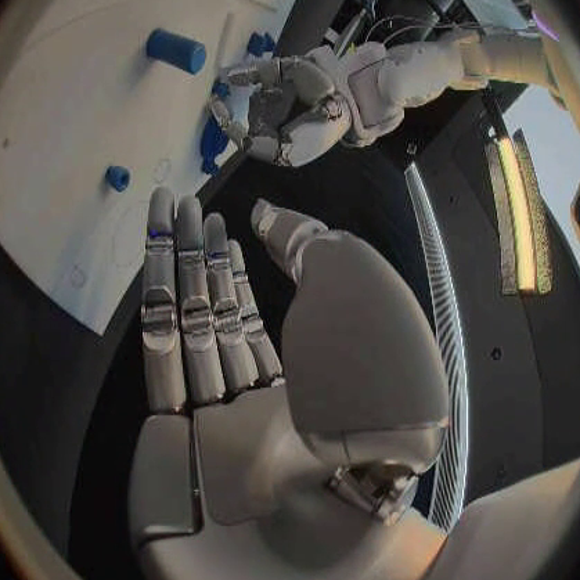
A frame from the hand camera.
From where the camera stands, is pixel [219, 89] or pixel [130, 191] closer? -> Pixel [130, 191] is nearer.
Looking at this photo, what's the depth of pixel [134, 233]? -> Roughly 0.159 m.
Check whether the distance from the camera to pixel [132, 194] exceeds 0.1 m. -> Yes
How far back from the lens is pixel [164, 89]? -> About 0.096 m from the camera.
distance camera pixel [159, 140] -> About 0.128 m.
